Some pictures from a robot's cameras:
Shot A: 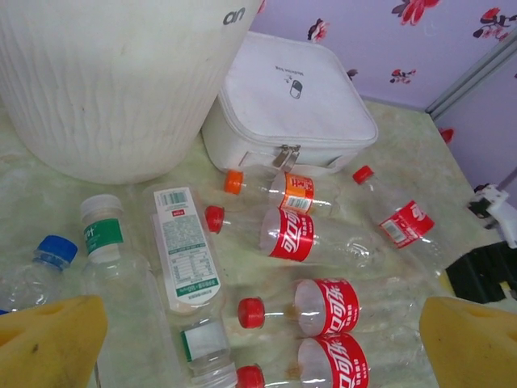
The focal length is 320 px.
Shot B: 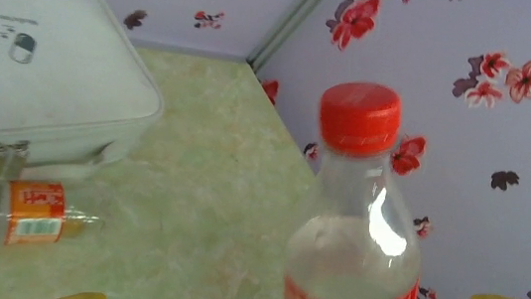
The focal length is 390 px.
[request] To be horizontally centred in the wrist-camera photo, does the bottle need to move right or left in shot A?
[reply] right
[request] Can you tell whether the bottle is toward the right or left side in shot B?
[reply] right
